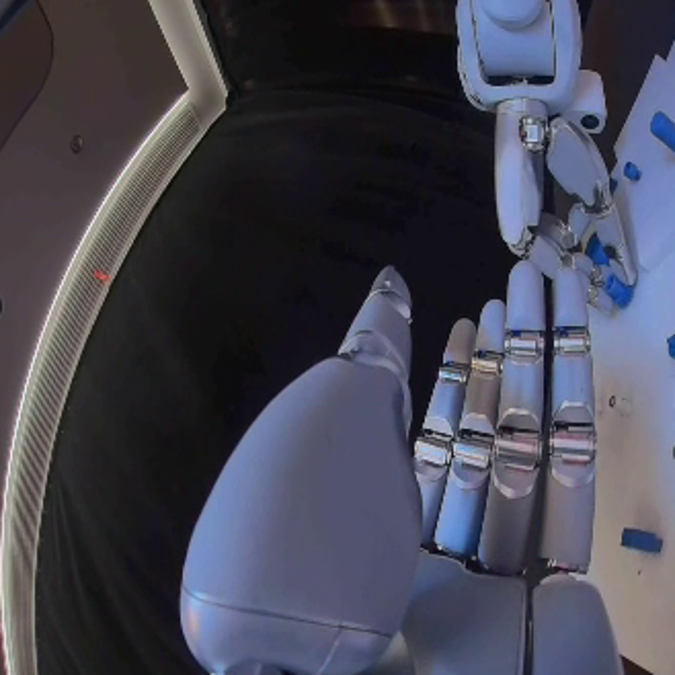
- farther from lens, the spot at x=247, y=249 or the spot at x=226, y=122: spot at x=226, y=122
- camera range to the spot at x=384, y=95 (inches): 37.9
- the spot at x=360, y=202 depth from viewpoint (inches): 31.1
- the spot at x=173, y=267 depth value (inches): 35.8
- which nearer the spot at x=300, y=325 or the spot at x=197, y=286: spot at x=300, y=325
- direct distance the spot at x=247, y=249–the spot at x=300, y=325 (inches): 11.8
